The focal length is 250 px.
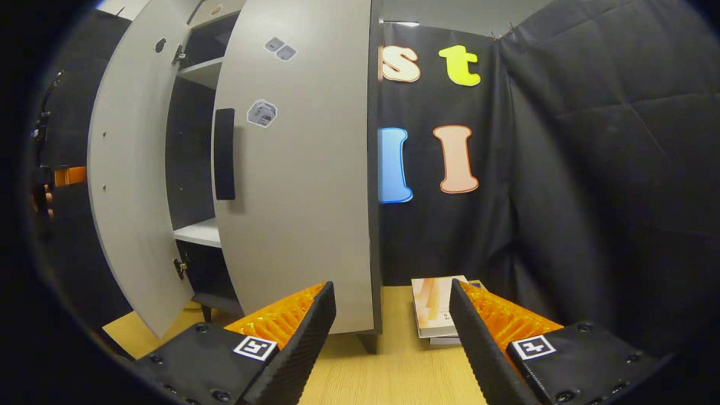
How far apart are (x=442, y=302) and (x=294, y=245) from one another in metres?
0.436

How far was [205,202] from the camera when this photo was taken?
2.039 ft

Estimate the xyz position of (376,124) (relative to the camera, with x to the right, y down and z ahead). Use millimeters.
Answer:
(25, -138, 366)

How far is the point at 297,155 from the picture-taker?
371 mm

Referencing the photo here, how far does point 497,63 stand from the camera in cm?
86.4

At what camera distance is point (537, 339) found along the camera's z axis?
61mm

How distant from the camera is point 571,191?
0.578 m

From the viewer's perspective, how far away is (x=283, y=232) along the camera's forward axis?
1.296 feet

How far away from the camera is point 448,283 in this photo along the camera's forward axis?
2.220 ft

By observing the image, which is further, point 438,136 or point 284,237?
point 438,136

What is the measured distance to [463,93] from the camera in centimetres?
87.9

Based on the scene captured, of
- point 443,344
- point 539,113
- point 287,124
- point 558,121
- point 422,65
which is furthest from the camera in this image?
point 422,65

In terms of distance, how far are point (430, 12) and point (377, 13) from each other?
3.223 ft

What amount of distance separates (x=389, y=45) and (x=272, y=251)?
1.002 metres

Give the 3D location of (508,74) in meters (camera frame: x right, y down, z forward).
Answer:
(0.677, -0.670, 0.829)

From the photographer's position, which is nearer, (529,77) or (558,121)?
(558,121)

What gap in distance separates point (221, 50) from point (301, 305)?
2.646 ft
